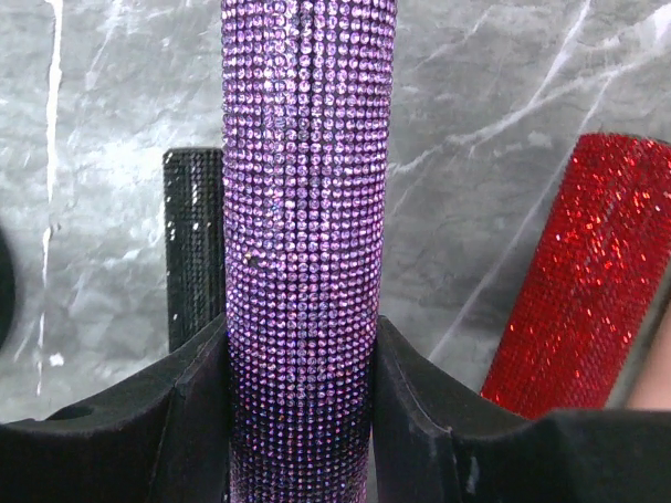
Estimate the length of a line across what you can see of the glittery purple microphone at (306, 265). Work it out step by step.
Actual span ~ 3.5 cm
Edge pixels: (227, 265), (379, 265)
Apparent span = 379 - 227 = 152 px
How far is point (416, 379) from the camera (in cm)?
9.1
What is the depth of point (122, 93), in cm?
19.9
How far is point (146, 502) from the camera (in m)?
0.064
